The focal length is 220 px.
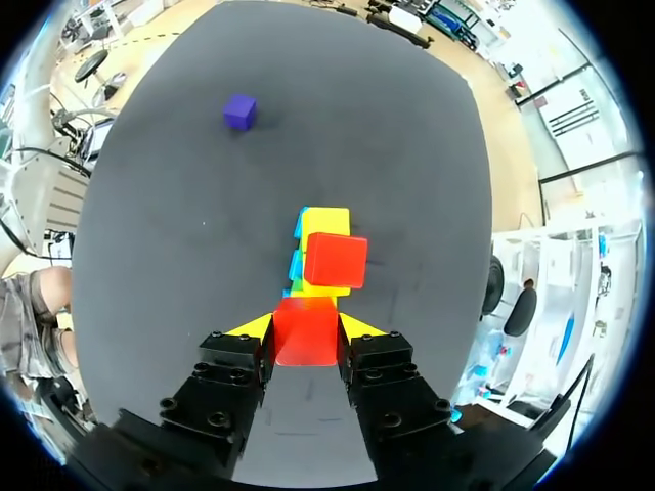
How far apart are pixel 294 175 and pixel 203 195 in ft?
0.346

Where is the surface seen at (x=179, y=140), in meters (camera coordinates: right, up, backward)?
(-0.169, 0.123, -0.212)

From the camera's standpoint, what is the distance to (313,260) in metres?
0.117

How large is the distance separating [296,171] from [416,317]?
238 millimetres

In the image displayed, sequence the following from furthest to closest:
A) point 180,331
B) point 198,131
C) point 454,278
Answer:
point 454,278, point 198,131, point 180,331

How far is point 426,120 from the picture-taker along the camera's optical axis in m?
0.283

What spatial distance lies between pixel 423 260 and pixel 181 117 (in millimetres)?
373

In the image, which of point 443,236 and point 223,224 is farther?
point 443,236

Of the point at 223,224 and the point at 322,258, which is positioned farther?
the point at 223,224

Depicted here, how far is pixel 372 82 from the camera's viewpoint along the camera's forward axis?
27.2 cm

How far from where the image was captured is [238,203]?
0.222 meters

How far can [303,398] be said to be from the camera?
0.709ft

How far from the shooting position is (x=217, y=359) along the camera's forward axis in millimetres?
68

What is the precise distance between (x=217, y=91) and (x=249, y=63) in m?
0.073

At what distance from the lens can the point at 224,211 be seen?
0.218m

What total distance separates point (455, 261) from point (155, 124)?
0.472 meters

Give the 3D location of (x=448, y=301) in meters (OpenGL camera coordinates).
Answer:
(0.195, -0.091, -0.263)

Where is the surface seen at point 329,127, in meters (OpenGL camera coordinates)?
(0.018, 0.142, -0.249)

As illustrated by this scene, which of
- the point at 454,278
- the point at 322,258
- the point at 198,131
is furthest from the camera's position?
the point at 454,278

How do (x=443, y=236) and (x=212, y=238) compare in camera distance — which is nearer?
(x=212, y=238)

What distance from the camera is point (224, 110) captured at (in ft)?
0.649

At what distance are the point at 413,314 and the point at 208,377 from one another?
25.9cm

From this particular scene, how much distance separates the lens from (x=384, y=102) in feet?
0.887
